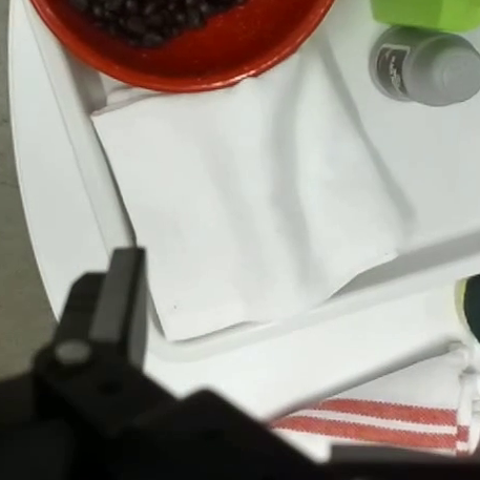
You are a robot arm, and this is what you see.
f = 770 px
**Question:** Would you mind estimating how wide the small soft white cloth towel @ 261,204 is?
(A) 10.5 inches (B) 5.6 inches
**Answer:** B

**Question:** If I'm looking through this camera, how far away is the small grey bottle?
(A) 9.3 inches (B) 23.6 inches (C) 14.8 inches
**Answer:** C

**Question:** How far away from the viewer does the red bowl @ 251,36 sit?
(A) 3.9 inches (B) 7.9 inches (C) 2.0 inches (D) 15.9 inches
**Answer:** D

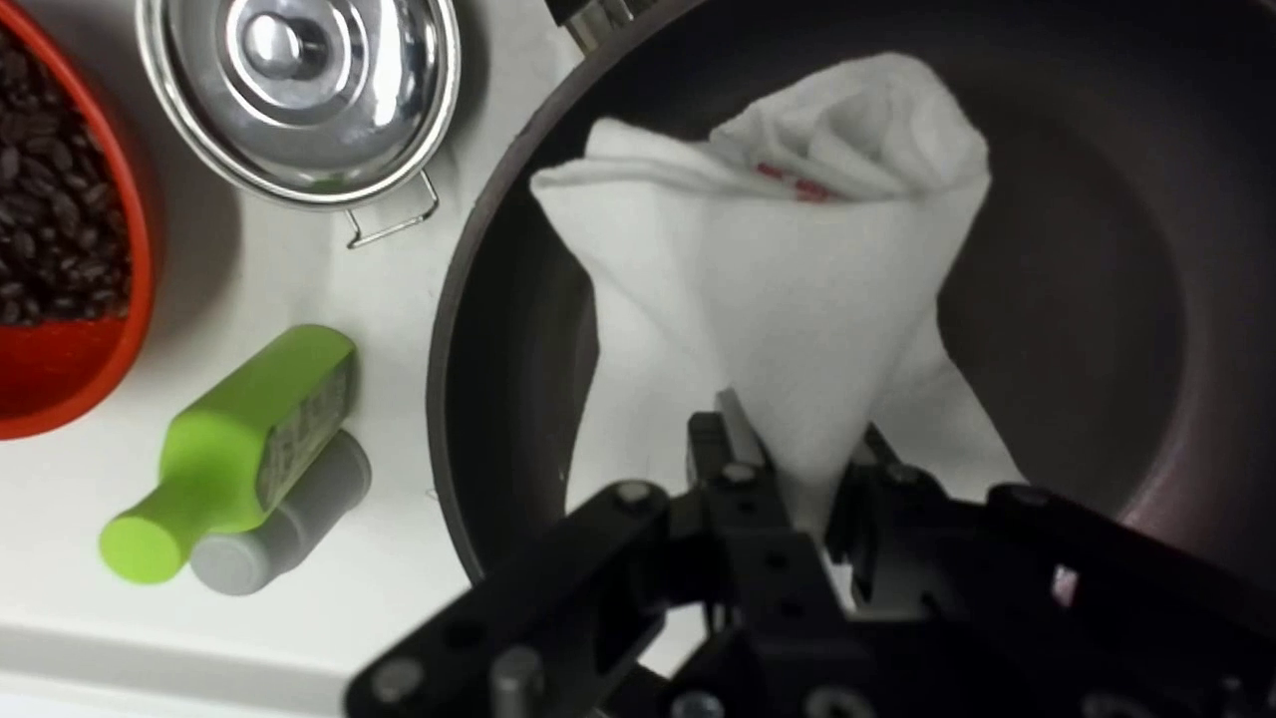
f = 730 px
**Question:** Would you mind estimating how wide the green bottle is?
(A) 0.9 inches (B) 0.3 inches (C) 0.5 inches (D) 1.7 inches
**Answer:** D

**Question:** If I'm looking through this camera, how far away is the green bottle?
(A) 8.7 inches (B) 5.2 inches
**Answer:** A

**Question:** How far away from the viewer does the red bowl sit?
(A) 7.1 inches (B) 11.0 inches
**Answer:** B

